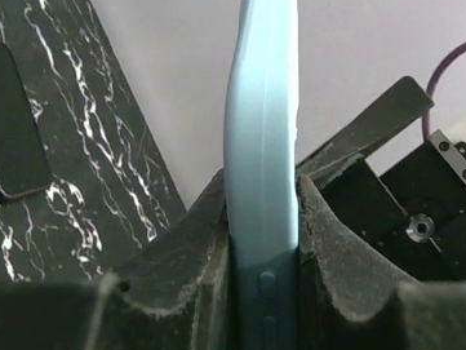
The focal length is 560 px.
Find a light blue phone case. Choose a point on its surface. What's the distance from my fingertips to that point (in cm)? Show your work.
Where the fingertips would meet: pixel (265, 181), depth ≈ 14.9 cm
Light blue phone case: pixel (262, 89), depth ≈ 9.9 cm
Ahead = object depth - fingertip depth = 9.9 - 14.9 = -5.0 cm
Right of the fingertips ≈ 0.0 cm
Down from the fingertips ≈ -2.2 cm
Straight-line distance = √(ahead² + right² + down²) = √((-5.0)² + 0.0² + (-2.2)²) = 5.5 cm
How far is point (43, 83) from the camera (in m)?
0.597
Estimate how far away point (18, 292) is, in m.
0.034
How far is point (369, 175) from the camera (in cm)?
31.2
